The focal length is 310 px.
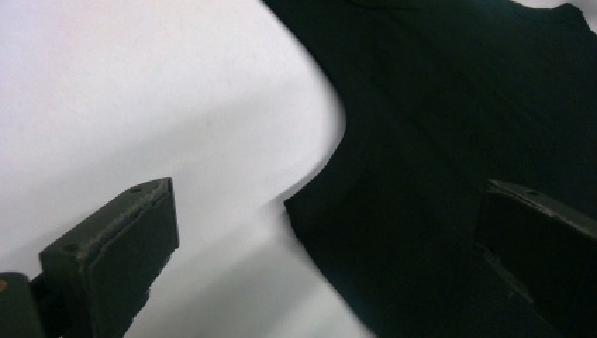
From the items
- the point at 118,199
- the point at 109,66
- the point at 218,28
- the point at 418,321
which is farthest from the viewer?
the point at 218,28

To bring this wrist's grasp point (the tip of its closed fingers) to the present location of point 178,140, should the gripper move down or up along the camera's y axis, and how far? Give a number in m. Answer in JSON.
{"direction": "up", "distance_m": 0.021}

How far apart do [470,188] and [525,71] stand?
0.136 m

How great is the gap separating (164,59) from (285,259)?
123 millimetres

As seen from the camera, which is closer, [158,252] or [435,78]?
[158,252]

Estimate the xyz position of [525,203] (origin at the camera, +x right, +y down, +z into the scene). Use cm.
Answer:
(5.5, 0.8, 7.3)

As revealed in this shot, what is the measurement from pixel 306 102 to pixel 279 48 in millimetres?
42

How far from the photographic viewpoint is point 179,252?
123 millimetres

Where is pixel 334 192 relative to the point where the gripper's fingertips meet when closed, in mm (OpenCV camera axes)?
(8, 4, 34)

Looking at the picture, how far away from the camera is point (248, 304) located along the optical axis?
12.1 cm

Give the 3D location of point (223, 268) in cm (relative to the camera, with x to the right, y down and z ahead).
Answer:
(-3.1, 4.0, 12.5)

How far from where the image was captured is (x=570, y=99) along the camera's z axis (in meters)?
0.233

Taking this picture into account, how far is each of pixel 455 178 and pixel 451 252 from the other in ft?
0.142

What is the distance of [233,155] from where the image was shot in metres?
0.148

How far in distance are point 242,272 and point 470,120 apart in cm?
16.7

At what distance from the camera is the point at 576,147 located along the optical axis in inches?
8.20

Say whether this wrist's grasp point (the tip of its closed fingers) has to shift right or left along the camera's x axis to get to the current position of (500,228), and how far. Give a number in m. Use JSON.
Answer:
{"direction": "right", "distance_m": 0.044}

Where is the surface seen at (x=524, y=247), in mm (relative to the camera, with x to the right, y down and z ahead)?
(55, 19, 74)

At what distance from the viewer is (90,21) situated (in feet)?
0.536

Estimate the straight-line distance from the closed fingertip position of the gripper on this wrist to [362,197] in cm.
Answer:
4.4

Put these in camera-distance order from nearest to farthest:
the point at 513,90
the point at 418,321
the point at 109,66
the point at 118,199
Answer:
the point at 118,199, the point at 418,321, the point at 109,66, the point at 513,90

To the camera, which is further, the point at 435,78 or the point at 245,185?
the point at 435,78

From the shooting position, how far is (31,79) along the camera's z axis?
14.1 cm

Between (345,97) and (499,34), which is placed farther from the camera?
(499,34)

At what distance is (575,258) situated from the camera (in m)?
0.062

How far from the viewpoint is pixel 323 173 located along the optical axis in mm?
150

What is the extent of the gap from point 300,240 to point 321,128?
0.208 ft
